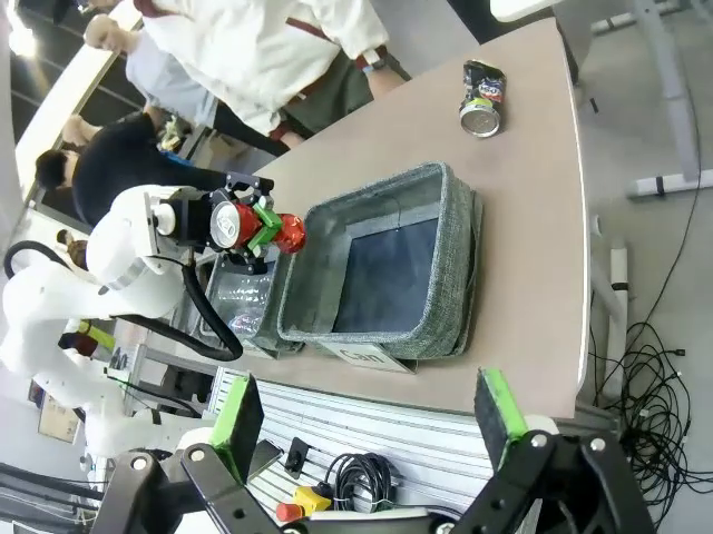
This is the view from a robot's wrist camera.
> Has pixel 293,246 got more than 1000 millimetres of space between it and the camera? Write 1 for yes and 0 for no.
0
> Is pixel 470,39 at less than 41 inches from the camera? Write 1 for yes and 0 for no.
0
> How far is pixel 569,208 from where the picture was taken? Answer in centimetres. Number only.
41
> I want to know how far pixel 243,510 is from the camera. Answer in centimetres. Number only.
8
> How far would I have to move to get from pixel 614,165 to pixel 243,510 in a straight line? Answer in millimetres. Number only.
1628
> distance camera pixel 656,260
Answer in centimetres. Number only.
106
